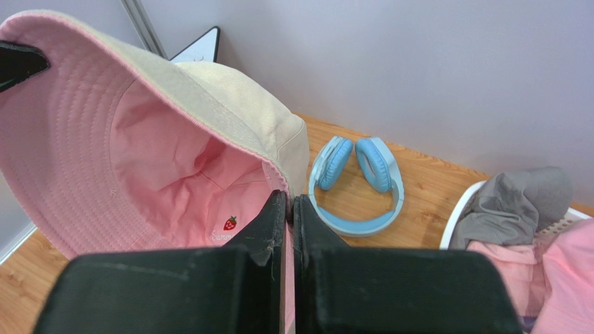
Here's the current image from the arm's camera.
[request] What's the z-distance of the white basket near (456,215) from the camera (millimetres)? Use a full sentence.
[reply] From the lens, the white basket near (456,215) is about 507 mm away.
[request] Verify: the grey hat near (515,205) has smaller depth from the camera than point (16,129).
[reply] no
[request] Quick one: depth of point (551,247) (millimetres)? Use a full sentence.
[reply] From the look of it, point (551,247) is 487 mm from the camera.
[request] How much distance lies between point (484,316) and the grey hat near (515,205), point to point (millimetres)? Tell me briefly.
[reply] Straight-line distance, point (484,316) to the grey hat near (515,205): 589 mm.
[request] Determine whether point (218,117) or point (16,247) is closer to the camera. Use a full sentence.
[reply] Weighing point (218,117) against point (16,247) for camera distance, the nearer is point (218,117).
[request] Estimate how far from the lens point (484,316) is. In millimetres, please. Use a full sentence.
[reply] The range from the camera to point (484,316) is 30 mm.
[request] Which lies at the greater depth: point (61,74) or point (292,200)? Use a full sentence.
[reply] In this photo, of point (61,74) and point (292,200), the more distant one is point (61,74).
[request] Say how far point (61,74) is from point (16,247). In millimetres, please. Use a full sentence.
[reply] The distance of point (61,74) from point (16,247) is about 690 mm.
